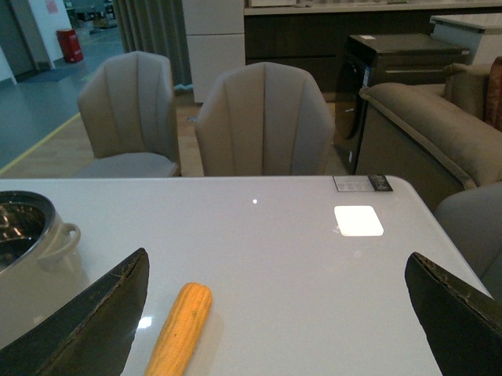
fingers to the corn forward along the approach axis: 0.183 m
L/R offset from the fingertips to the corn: left: 0.099 m
